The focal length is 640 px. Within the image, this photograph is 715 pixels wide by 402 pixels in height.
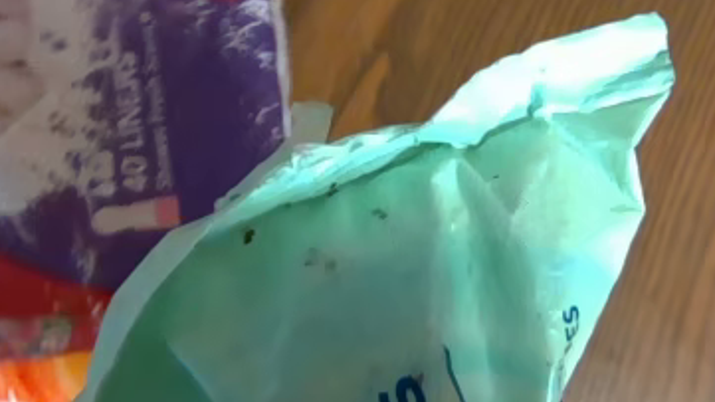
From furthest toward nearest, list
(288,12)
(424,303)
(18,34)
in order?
(288,12) → (18,34) → (424,303)

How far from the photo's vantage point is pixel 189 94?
146 millimetres

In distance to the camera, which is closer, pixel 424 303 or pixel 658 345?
pixel 424 303

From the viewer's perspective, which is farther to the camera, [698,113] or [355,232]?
[698,113]

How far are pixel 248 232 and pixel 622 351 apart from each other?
171 millimetres

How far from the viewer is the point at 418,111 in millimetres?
207

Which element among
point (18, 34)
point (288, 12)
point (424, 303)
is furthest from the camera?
point (288, 12)

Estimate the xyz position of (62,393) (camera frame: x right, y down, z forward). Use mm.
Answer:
(-67, 44, 157)

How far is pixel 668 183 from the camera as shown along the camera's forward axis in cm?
21.4

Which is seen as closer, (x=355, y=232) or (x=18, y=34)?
(x=355, y=232)

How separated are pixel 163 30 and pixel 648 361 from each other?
0.179 m

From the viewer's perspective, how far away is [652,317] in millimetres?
209

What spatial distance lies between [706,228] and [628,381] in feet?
0.202

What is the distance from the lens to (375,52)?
0.682ft

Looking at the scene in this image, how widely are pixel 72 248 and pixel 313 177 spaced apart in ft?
0.270

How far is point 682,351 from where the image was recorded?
0.209 metres

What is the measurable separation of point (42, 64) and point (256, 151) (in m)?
0.045

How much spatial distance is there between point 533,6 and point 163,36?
0.417 ft

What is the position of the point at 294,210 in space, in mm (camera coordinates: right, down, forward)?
(-7, 1, 78)

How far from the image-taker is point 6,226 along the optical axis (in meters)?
0.137

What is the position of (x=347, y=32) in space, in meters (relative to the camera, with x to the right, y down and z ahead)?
(-0.002, -0.053, 0.208)

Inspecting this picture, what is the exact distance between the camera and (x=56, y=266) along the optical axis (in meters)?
0.140

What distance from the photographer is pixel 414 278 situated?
0.237 feet
